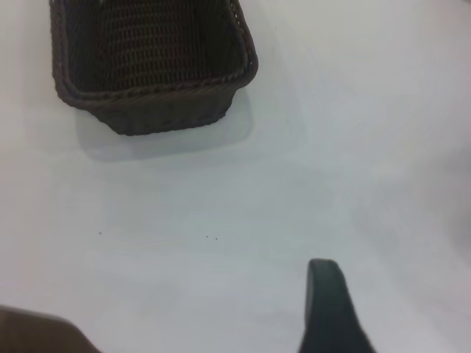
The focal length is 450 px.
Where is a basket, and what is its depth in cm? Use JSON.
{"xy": [151, 70], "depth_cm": 55.9}
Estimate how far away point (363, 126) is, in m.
0.549
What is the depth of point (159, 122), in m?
0.491
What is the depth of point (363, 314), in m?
0.432
